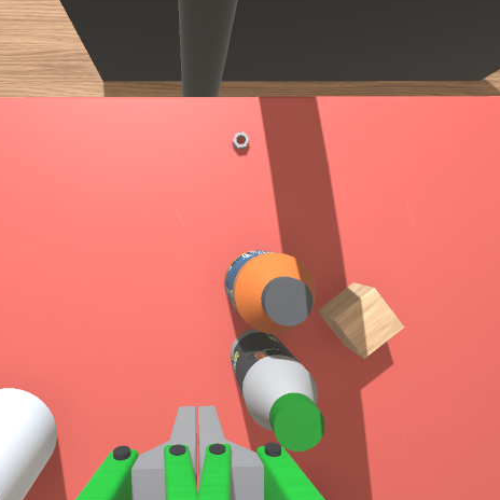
Give the end-effector-frame move to the nut, all three parts. Tell me briefly.
=> 4 centimetres right, 16 centimetres up and 23 centimetres forward in the hand's frame.
Sideways adjustment for the bottle near (x=277, y=390)? Tell me briefly.
=> It comes to 5 centimetres right.
How far is the bottle near (x=271, y=290) from where the fingertips are? Tell me briefly.
=> 12 centimetres, roughly.
